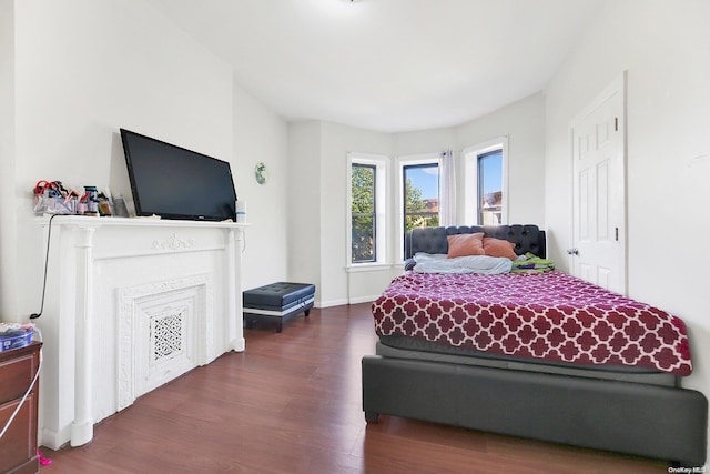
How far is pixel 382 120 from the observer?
456 cm

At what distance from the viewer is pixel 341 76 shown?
328 cm

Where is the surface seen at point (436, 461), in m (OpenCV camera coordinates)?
(0.40, 1.09, 1.51)

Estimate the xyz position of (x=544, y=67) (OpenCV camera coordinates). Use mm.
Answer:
(1893, -1699, 3100)

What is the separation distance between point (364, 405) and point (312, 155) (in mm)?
3635

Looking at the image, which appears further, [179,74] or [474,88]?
[474,88]

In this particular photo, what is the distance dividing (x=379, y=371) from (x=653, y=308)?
4.72 feet

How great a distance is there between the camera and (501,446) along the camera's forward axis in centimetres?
162

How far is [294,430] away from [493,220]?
3.78m

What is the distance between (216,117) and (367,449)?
2.92 meters

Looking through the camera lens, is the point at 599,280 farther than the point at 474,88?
No

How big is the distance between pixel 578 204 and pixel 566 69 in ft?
4.41

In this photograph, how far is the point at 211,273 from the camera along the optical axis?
8.95 ft

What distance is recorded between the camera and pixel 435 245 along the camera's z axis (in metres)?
4.11

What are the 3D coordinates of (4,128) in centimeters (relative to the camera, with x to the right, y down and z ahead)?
(-176, -55, 156)

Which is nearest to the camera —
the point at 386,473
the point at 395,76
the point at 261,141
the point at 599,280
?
the point at 386,473

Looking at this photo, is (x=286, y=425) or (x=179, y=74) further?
(x=179, y=74)

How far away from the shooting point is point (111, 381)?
191cm

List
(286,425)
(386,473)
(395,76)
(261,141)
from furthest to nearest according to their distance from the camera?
(261,141) > (395,76) > (286,425) > (386,473)

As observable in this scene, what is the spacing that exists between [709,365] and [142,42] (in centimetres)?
375

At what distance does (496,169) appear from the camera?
4.41 metres

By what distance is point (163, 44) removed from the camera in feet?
7.78

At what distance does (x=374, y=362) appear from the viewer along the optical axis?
178 centimetres
